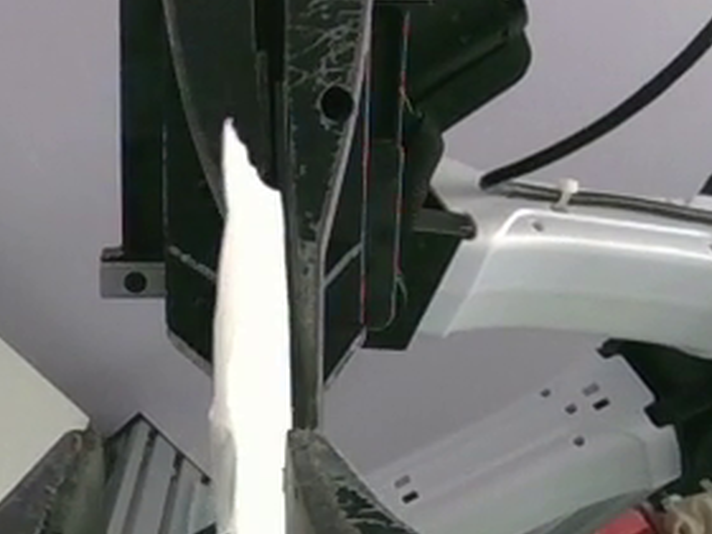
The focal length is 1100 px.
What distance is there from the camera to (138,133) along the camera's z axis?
278mm

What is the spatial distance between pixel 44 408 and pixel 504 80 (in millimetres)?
503

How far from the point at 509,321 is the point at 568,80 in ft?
1.31

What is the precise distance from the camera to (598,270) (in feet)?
1.52

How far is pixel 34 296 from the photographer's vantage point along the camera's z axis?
83.9 cm

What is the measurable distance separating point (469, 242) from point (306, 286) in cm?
19.6

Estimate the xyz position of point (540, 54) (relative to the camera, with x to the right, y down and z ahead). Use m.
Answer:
(0.127, -0.150, 0.808)

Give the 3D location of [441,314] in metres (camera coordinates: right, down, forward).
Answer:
(0.031, 0.019, 0.432)

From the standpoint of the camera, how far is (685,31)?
2.664 feet

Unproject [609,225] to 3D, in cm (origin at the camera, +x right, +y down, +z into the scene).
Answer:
(10.2, -1.7, 46.9)

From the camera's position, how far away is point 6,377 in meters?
0.76

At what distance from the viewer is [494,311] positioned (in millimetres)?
449

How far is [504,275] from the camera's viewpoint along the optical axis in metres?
0.44

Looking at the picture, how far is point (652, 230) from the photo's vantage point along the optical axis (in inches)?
18.90

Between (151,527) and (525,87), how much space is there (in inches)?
16.28

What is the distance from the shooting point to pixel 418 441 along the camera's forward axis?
89.8 cm

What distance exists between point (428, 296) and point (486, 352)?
0.47 metres
